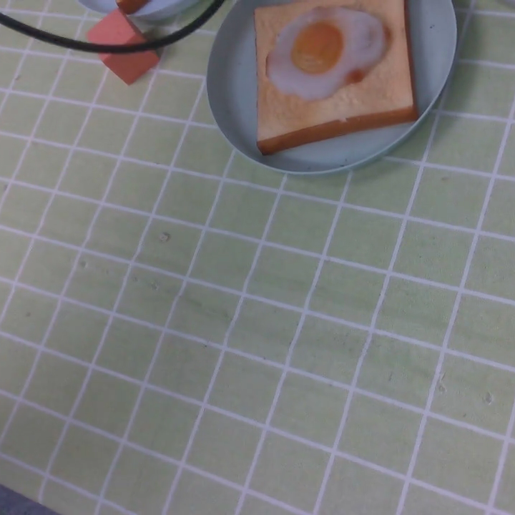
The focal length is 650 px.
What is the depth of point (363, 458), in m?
0.39
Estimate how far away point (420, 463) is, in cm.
38.2
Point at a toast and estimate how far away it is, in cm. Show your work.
Pixel: (373, 102)
Edge pixels: (257, 79), (411, 64)
Size in pixels = sqrt((411 - 257)^2 + (79 - 64)^2) = 155 px
Actual size: about 11.3 cm
Distance from the camera = focal length * actual size / size in pixels = 650 * 11.3 / 155 = 47.4 cm
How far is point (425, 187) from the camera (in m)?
0.43
